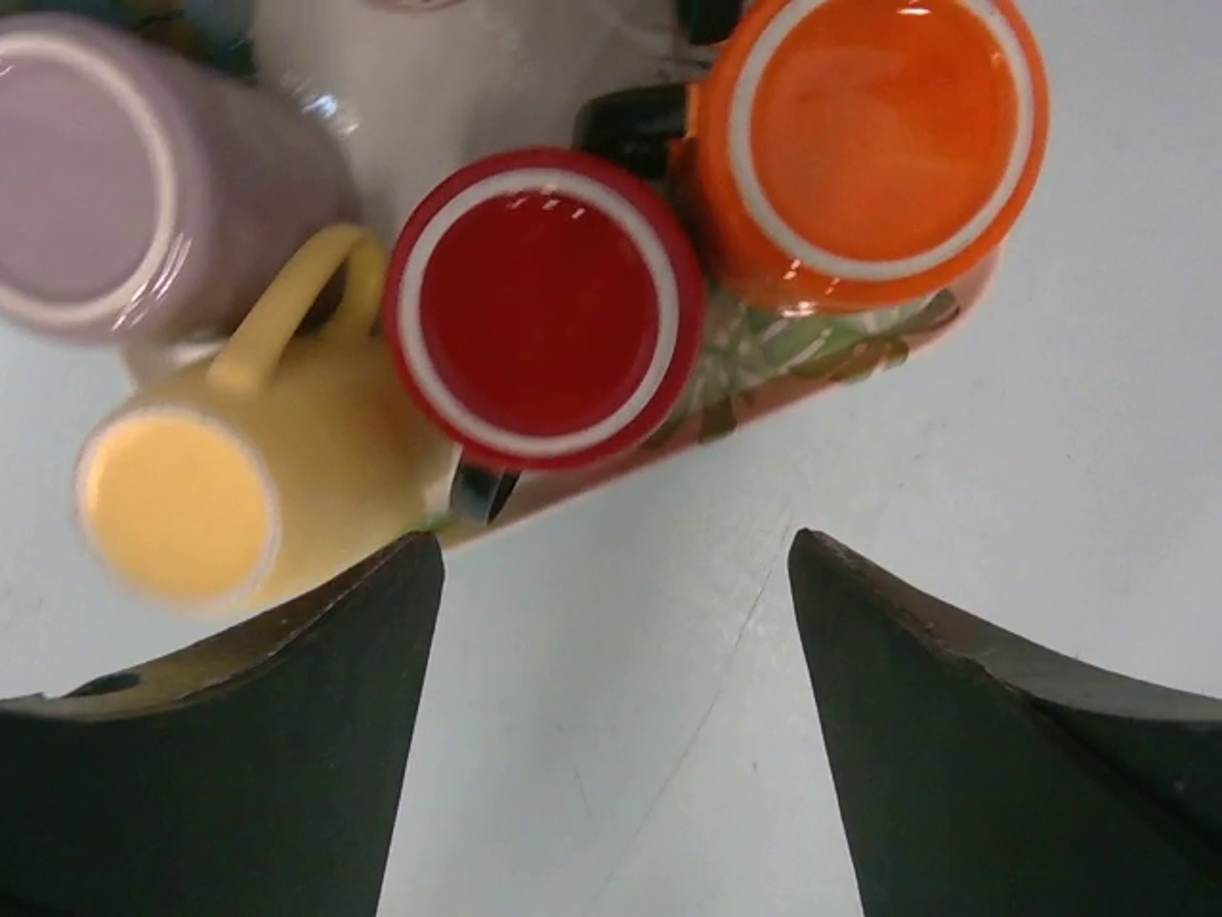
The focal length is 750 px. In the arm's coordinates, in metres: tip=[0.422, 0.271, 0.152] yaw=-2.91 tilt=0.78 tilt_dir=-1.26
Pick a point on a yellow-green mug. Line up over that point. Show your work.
Yellow-green mug: at (243, 478)
Going straight down, the gripper lands at: (646, 473)
Offset right in the picture ≈ -0.094 m
Offset up in the picture ≈ 0.010 m
Picture right, in the arm's axes = (cos(yaw), sin(yaw)) = (cos(-2.91), sin(-2.91)) = (-0.973, -0.230)
Picture up, in the arm's axes = (-sin(yaw), cos(yaw)) = (0.230, -0.973)
Move = offset right × picture right + offset up × picture up = -0.094 × (-0.973, -0.230) + 0.010 × (0.230, -0.973) = (0.094, 0.012) m
New position = tip + move = (0.422, 0.271) + (0.094, 0.012) = (0.516, 0.283) m
Length of the move = √(0.094² + 0.012²) = 0.095 m
Lined up to begin with (within 0.02 m)? 0.095 ≥ 0.02, so no
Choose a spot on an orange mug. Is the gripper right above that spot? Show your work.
Orange mug: at (850, 157)
Going straight down, the gripper lands at: (646, 473)
Offset right in the picture ≈ 0.053 m
Offset up in the picture ≈ 0.085 m
Picture right, in the arm's axes = (cos(yaw), sin(yaw)) = (cos(-2.91), sin(-2.91)) = (-0.973, -0.230)
Picture up, in the arm's axes = (-sin(yaw), cos(yaw)) = (0.230, -0.973)
Move = offset right × picture right + offset up × picture up = 0.053 × (-0.973, -0.230) + 0.085 × (0.230, -0.973) = (-0.032, -0.095) m
New position = tip + move = (0.422, 0.271) + (-0.032, -0.095) = (0.390, 0.176) m
Length of the move = √((-0.032)² + (-0.095)²) = 0.100 m
Lined up (within 0.02 m)? 0.100 ≥ 0.02, so no
